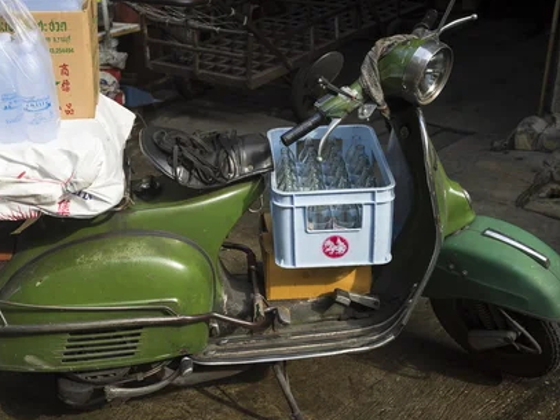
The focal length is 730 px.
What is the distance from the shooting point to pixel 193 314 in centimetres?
250

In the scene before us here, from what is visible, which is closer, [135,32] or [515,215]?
[515,215]

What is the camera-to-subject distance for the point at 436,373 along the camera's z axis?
3096mm

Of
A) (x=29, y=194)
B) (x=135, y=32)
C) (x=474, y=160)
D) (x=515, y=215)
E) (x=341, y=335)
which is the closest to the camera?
(x=29, y=194)

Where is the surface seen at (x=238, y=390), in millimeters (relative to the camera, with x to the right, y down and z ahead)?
(-171, 740, 2999)

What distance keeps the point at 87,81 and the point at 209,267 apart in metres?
0.77

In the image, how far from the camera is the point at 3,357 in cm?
245

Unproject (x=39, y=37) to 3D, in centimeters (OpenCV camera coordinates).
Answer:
(-75, -54, 223)

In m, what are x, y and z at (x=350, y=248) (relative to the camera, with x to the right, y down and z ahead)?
(0.25, 0.14, 2.61)

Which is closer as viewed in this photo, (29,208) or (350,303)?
(29,208)

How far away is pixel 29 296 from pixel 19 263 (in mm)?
134

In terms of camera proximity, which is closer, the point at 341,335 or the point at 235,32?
the point at 341,335

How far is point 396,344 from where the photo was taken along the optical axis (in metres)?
3.27

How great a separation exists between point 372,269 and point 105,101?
1243mm

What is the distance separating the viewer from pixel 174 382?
2.67 meters

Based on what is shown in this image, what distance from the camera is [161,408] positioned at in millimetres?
2900

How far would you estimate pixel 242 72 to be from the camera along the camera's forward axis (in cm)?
544

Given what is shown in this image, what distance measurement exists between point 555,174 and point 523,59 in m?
2.90

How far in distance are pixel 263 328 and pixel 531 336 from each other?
1015 mm

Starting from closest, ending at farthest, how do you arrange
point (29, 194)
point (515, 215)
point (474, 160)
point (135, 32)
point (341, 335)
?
1. point (29, 194)
2. point (341, 335)
3. point (515, 215)
4. point (474, 160)
5. point (135, 32)

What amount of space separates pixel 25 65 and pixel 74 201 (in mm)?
447

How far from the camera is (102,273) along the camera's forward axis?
7.84ft

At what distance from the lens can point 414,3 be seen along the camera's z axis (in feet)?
22.1
